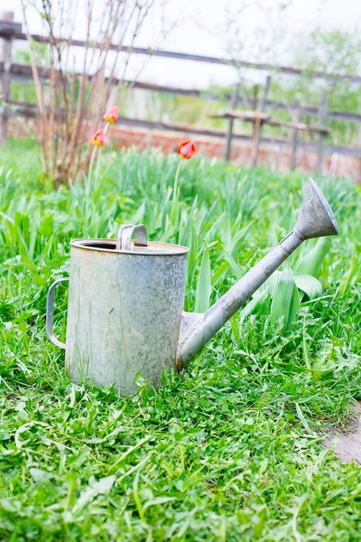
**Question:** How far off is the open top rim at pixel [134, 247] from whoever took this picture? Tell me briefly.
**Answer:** The open top rim at pixel [134, 247] is at a depth of 63.8 inches.

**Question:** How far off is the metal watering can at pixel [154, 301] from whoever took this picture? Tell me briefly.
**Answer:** The metal watering can at pixel [154, 301] is at a depth of 60.8 inches.

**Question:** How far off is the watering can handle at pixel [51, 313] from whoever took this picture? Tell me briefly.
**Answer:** The watering can handle at pixel [51, 313] is at a depth of 66.1 inches.

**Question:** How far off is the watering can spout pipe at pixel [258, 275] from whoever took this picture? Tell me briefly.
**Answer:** The watering can spout pipe at pixel [258, 275] is at a depth of 61.8 inches.

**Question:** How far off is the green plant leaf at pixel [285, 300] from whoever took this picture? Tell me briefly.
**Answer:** The green plant leaf at pixel [285, 300] is at a depth of 71.2 inches.

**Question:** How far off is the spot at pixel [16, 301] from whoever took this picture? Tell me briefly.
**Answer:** The spot at pixel [16, 301] is at a depth of 75.2 inches.

